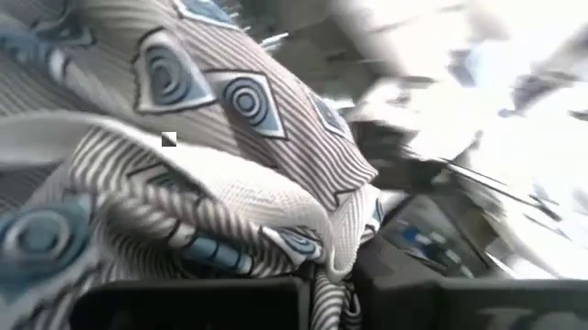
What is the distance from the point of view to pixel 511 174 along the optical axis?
3018 millimetres

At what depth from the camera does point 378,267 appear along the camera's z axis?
0.063m

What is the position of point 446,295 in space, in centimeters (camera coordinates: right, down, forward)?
(1.8, 1.5, 3.5)

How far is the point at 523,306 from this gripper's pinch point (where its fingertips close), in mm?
76

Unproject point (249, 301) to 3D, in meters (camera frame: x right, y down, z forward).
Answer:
(-0.006, 0.016, 0.035)

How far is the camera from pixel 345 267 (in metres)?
0.072

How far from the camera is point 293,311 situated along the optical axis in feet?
0.116

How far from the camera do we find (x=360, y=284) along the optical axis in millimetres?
64

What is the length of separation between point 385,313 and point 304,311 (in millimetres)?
22

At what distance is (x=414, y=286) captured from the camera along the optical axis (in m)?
0.043

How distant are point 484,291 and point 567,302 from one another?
0.41 inches

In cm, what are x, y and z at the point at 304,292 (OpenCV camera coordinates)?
(0.1, 1.5, 3.5)

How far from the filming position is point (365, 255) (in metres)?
0.069

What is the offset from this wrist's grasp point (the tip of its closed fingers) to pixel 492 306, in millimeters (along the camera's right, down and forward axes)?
(14, -2, -74)

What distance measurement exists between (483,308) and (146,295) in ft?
0.132

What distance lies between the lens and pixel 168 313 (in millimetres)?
35

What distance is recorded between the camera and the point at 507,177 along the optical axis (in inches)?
120.31

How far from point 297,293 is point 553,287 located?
0.101ft
